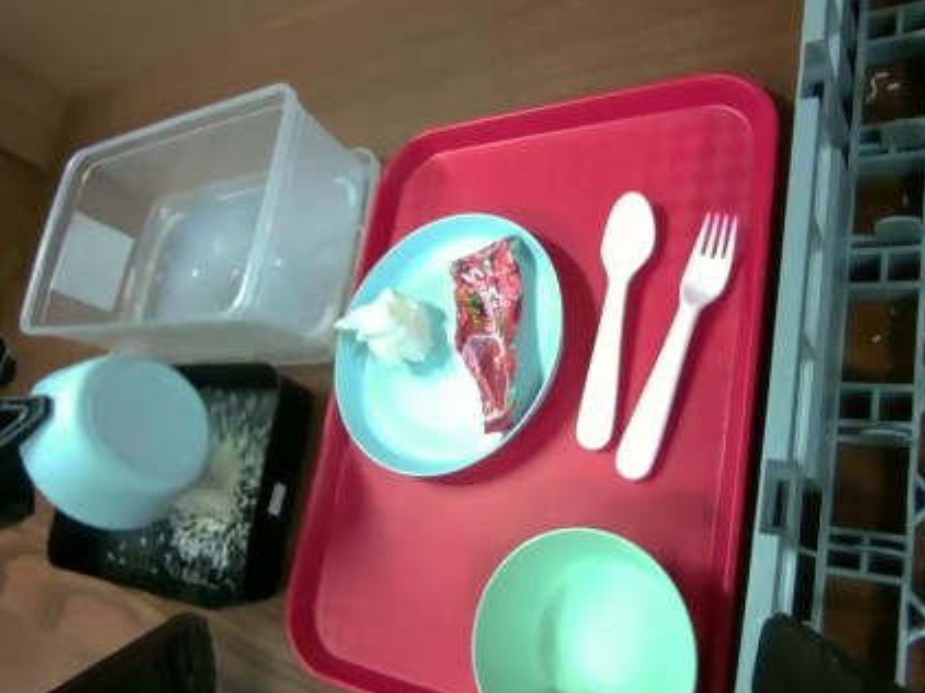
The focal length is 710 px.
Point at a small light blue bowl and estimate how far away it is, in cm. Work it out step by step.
Location: (410, 404)
Edge pixels: (355, 440), (544, 251)
Size in pixels = √((544 − 355)² + (440 − 251)²) = 267 px
True size ≈ 18.4 cm
Depth = focal length × true size ÷ size in pixels = 710 × 18.4 ÷ 267 = 48.9 cm
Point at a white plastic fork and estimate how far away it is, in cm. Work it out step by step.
Location: (713, 257)
Edge pixels: (630, 479), (729, 216)
Size in pixels = √((729 − 630)² + (479 − 216)²) = 281 px
True size ≈ 16.1 cm
Depth = focal length × true size ÷ size in pixels = 710 × 16.1 ÷ 281 = 40.7 cm
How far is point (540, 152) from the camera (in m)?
0.50
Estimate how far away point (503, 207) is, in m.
0.51
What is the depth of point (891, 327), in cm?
35.3
